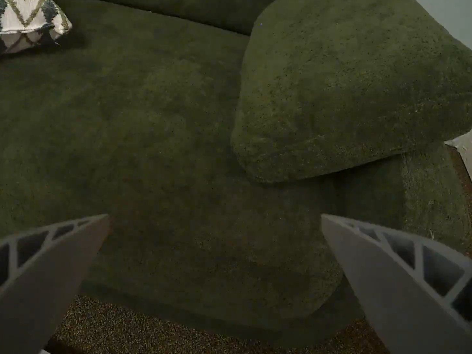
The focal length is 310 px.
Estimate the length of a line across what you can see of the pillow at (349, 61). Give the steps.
Physical span: about 25.0 cm
Opposite edges: (240, 94), (448, 33)
Span in pixels = sqrt((448 - 240)^2 + (94 - 33)^2) = 217 px
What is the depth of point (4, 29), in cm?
45.5
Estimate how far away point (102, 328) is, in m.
0.72
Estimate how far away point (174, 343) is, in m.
0.72
